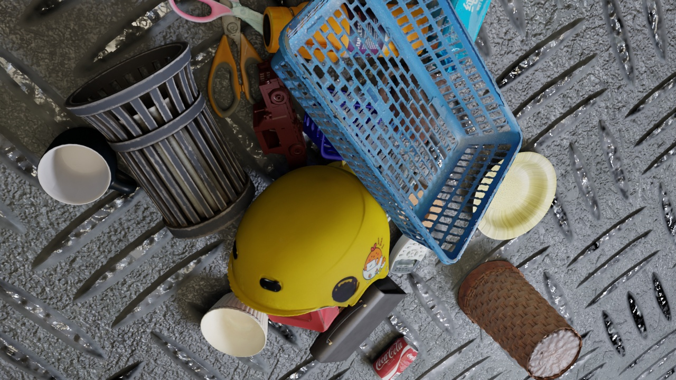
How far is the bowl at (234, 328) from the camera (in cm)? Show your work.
Edge pixels: (208, 310), (264, 347)
Physical size across the view ~ 11.6 cm
Size in pixels = sqrt((264 - 208)**2 + (347 - 310)**2) = 67 px
Focal length ~ 480 px
Depth = focal length * physical size / size in pixels = 480 * 11.6 / 67 = 83.1 cm
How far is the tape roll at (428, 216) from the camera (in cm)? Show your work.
Edge pixels: (410, 199), (443, 199)
Physical size across the view ~ 6.1 cm
Size in pixels = 443 - 410 = 33 px
Depth = focal length * physical size / size in pixels = 480 * 6.1 / 33 = 88.7 cm
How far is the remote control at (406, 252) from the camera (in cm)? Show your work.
Edge pixels: (413, 240), (394, 273)
Physical size across the view ~ 7.3 cm
Size in pixels = sqrt((413 - 394)**2 + (273 - 240)**2) = 38 px
Depth = focal length * physical size / size in pixels = 480 * 7.3 / 38 = 92.2 cm
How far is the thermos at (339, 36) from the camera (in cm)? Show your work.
Edge pixels: (264, 23), (427, 21)
Physical size across the view ~ 23.3 cm
Size in pixels = sqrt((427 - 264)**2 + (23 - 21)**2) = 163 px
Depth = focal length * physical size / size in pixels = 480 * 23.3 / 163 = 68.6 cm
